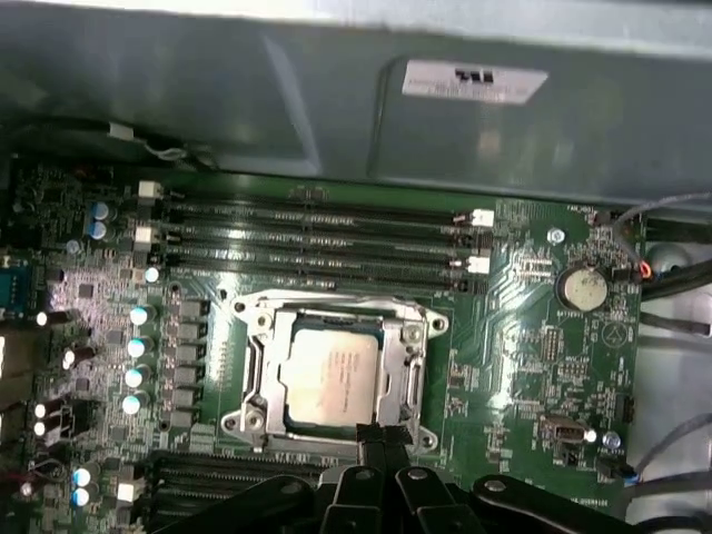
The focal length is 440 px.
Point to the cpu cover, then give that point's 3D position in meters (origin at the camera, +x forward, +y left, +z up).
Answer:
(259, 369), at (0.204, 0.045, -0.045)

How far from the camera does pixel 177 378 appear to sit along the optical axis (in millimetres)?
202

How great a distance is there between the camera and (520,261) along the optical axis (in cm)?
20.9

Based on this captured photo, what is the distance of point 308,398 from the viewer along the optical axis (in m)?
0.201

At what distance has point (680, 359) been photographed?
223mm

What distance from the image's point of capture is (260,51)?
0.311ft

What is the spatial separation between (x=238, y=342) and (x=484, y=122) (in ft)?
0.480

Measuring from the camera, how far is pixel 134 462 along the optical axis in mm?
194

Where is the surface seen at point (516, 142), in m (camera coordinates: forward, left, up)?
(0.137, -0.050, 0.041)

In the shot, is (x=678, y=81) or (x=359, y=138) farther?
(x=359, y=138)

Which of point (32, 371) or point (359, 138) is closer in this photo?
point (359, 138)

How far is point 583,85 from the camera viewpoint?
9.4 centimetres

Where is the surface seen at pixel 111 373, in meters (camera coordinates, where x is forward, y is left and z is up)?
(0.209, 0.117, -0.048)

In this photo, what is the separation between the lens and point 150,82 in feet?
0.396

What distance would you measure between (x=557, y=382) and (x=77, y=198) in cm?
24.7

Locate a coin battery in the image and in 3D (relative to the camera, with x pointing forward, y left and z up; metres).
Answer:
(581,288), at (0.203, -0.105, -0.008)

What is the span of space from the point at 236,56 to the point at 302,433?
16.5 centimetres

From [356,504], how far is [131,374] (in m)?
0.147

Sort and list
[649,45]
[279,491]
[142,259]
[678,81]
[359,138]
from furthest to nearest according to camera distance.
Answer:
[142,259] → [359,138] → [279,491] → [678,81] → [649,45]
